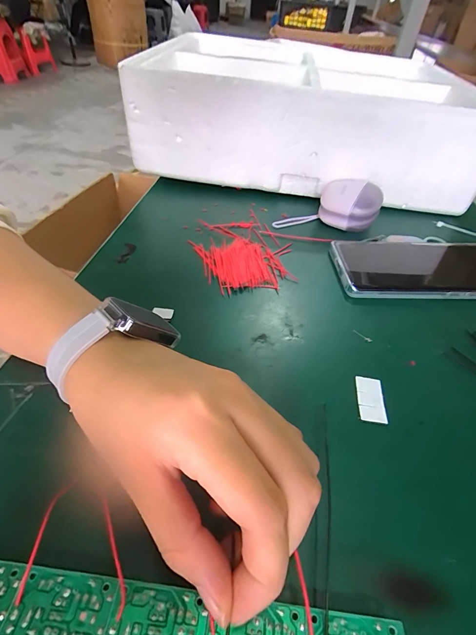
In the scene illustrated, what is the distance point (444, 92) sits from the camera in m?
0.408

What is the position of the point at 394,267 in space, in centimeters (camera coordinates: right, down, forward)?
(16.6, -5.3, 34.4)

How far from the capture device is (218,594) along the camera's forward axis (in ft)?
0.349

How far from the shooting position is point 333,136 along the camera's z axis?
0.318 metres

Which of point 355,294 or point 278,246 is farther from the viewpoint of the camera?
point 278,246

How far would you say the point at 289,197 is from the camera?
0.374 metres

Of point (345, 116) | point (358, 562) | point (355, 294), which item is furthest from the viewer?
point (345, 116)

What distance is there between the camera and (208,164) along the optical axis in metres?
0.363

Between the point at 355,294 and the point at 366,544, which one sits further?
the point at 355,294

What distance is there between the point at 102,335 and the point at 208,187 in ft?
0.922

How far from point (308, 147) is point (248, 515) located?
0.333m

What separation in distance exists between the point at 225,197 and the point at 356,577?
0.346 metres

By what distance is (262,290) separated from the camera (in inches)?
10.35

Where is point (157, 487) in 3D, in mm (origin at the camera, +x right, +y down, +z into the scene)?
(-30, 63, 120)

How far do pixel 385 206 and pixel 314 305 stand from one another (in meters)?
0.201

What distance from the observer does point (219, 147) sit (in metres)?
0.348

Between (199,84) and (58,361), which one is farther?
(199,84)

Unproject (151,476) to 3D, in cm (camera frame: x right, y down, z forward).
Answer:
(-3.2, 5.9, 12.1)

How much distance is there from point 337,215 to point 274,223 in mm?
63

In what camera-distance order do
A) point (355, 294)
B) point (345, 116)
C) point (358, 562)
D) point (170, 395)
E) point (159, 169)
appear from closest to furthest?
point (170, 395)
point (358, 562)
point (355, 294)
point (345, 116)
point (159, 169)

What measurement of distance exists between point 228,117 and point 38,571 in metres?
0.363

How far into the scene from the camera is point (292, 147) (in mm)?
331

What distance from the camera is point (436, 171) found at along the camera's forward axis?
1.105ft
